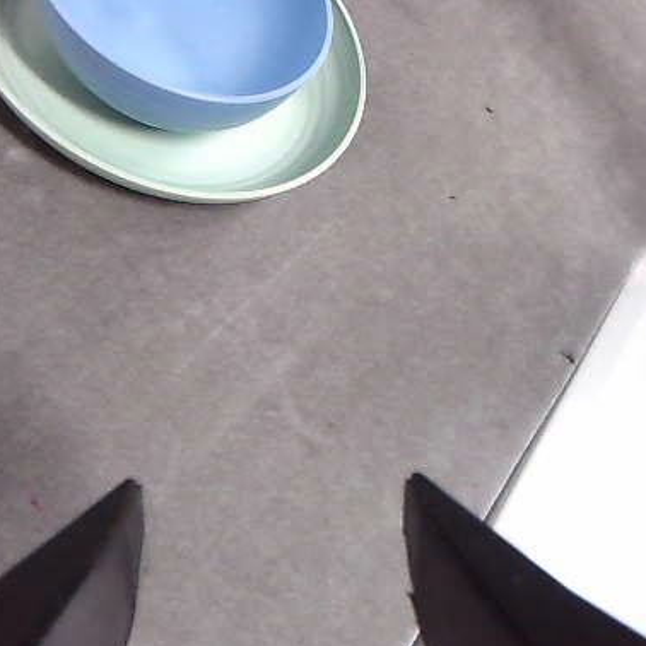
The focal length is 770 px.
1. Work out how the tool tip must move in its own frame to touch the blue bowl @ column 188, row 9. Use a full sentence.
Using the gripper's own axes, the move from the fingertips to the blue bowl @ column 188, row 9 is 4.6 centimeters left, 7.8 centimeters up and 32.6 centimeters forward.
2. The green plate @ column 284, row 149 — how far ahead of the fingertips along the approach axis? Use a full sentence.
Projected onto the approach axis, the distance from the fingertips to the green plate @ column 284, row 149 comes to 28.8 centimeters.
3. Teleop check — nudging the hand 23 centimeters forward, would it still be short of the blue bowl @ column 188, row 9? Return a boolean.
True
